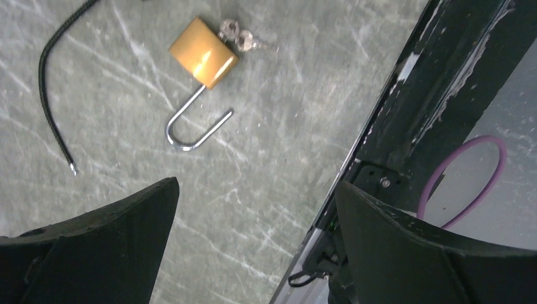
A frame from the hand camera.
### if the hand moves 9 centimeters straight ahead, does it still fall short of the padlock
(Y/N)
Y

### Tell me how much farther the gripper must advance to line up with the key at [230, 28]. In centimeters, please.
Estimated 18.5 centimeters.

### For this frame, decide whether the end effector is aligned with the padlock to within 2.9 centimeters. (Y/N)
N

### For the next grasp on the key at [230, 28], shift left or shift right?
Left, as far as I can tell.

